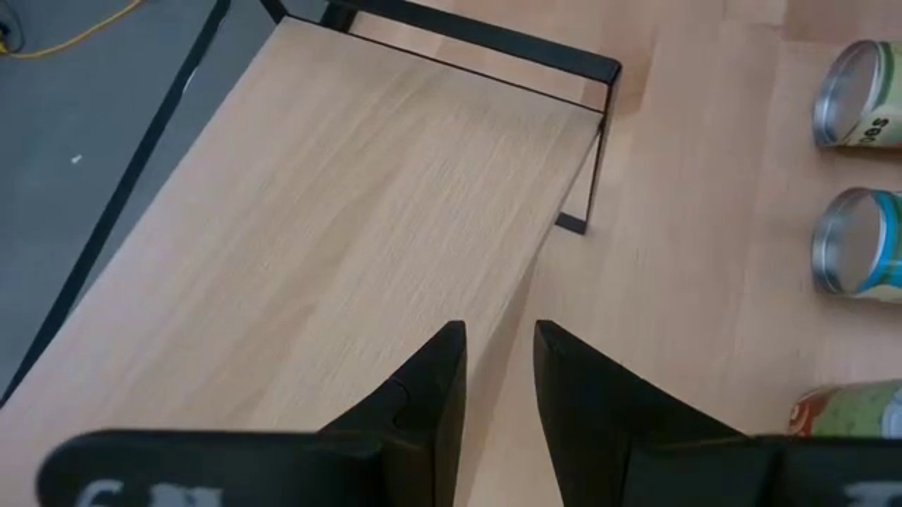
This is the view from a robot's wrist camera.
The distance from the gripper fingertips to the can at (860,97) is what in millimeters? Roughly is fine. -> 332
